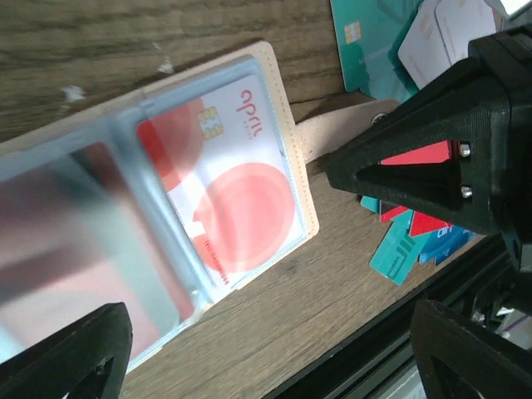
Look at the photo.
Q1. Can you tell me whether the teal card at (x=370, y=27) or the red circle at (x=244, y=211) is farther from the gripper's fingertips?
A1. The teal card

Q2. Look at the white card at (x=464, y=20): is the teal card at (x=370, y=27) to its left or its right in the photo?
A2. Left

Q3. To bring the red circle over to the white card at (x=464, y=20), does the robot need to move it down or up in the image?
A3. Up

